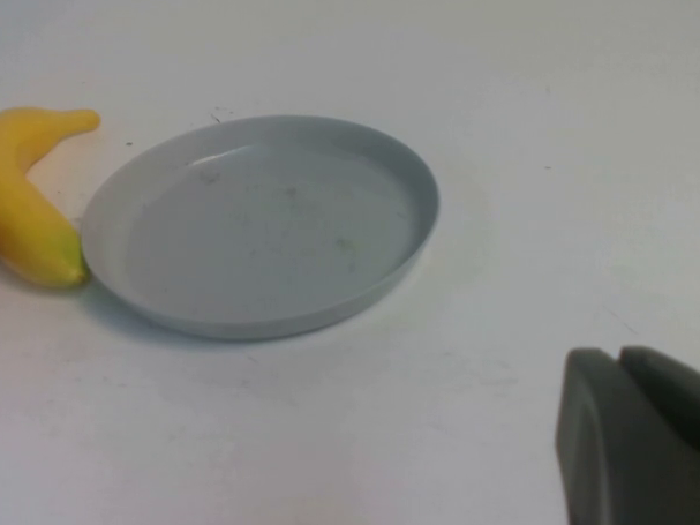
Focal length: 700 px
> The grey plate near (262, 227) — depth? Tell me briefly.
The camera sees the grey plate near (262, 227) at a depth of 39.7 cm.
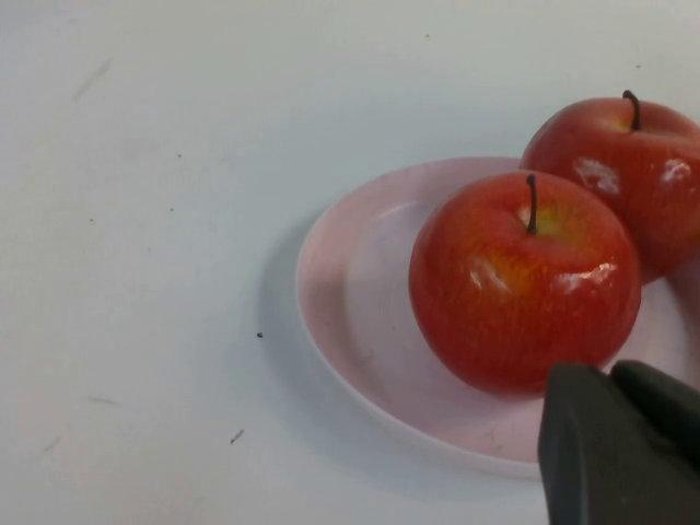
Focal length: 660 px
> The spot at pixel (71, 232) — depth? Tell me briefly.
The camera sees the spot at pixel (71, 232) at a depth of 33.5 cm.
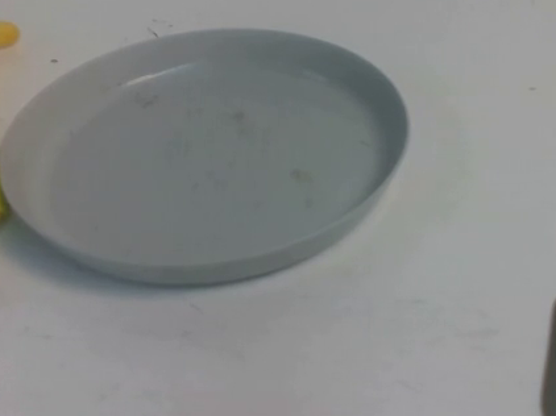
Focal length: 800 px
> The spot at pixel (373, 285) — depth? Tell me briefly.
The camera sees the spot at pixel (373, 285) at a depth of 33.0 cm.
